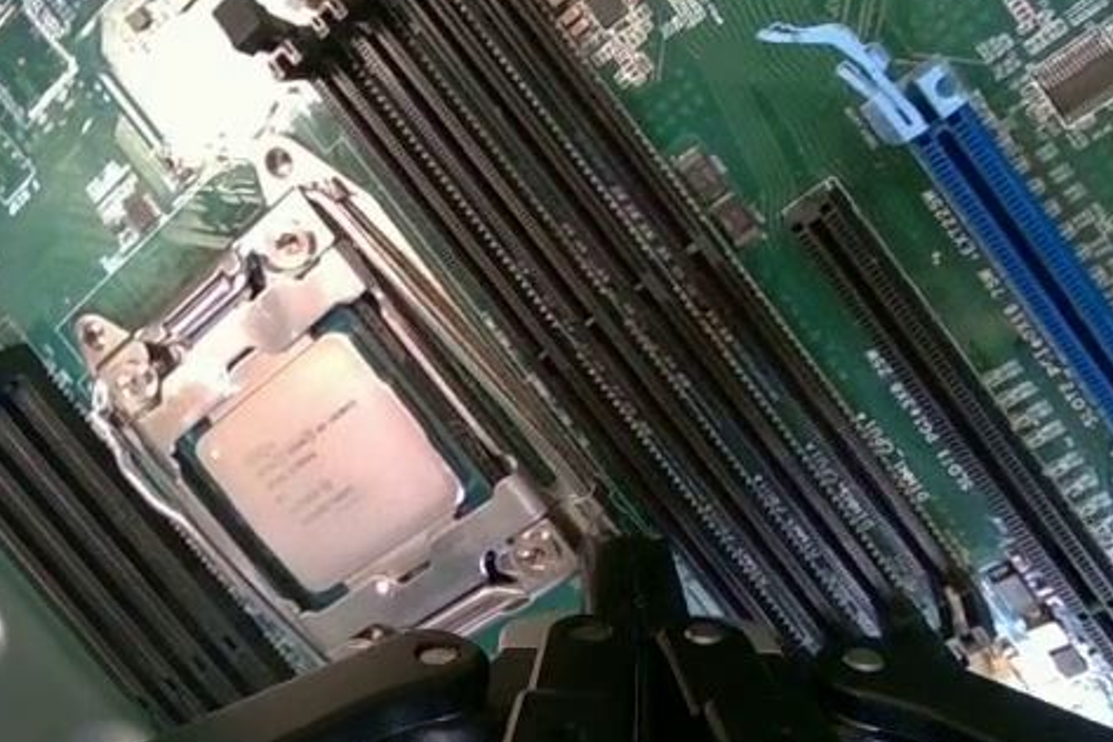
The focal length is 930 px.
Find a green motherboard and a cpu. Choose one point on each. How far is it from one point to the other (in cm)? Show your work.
Green motherboard: pixel (744, 121), depth ≈ 14.2 cm
Cpu: pixel (323, 458), depth ≈ 16.8 cm
Gap in the image plane ≈ 9.0 cm
Depth gap = 16.8 - 14.2 = 2.6 cm
Straight-line distance = √(gap in the image plane² + depth gap²) = √(9.0² + 2.6²) = 9.4 cm
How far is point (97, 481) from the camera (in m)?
0.190
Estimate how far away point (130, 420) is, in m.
0.182
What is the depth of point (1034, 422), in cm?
14.4
